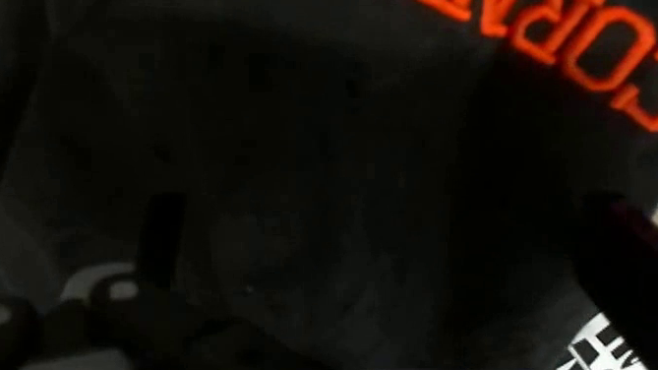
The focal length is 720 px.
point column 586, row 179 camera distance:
180 mm
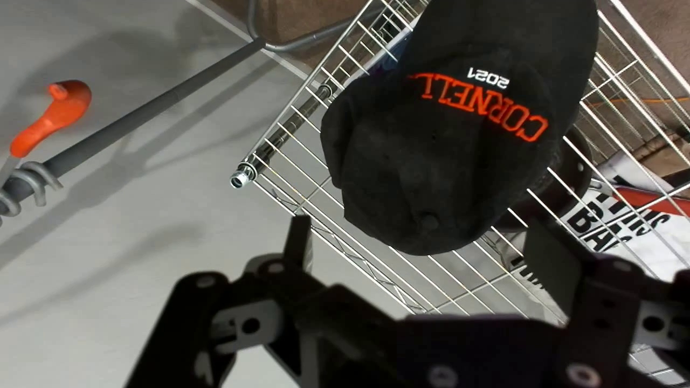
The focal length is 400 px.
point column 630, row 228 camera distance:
700 mm
